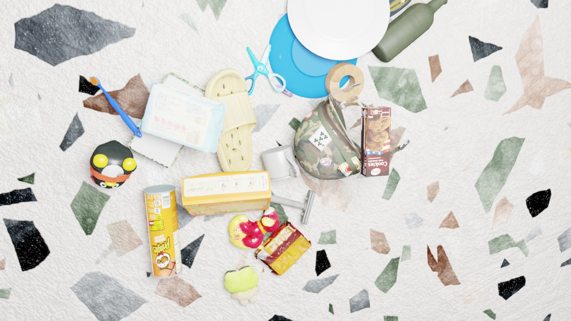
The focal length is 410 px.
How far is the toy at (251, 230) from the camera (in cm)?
104.2
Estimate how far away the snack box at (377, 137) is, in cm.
84.7
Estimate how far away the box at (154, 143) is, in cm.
96.1
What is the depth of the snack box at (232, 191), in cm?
96.4
